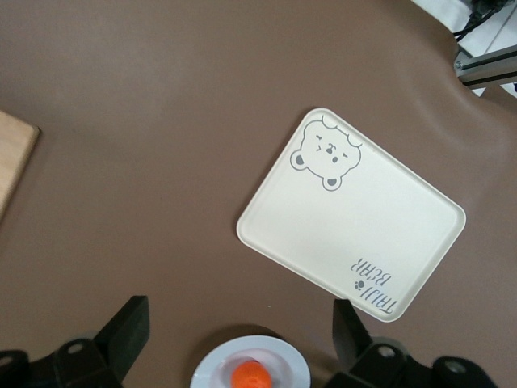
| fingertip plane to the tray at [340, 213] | 40.2 cm |
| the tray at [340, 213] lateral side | right |
